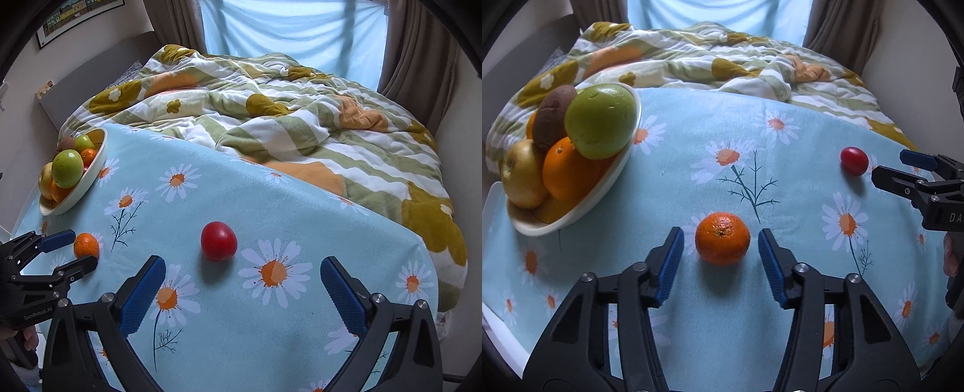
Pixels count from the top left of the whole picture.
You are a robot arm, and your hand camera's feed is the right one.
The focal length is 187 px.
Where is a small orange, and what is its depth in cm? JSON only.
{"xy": [722, 242], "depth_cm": 10.5}
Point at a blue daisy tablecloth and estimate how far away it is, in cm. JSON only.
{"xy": [783, 135], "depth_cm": 18.9}
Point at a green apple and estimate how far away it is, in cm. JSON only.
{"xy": [599, 120], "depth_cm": 9.0}
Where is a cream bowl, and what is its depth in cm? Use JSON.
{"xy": [609, 183], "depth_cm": 12.2}
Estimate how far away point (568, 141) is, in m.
0.110
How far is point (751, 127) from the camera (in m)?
0.192
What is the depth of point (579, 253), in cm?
11.7
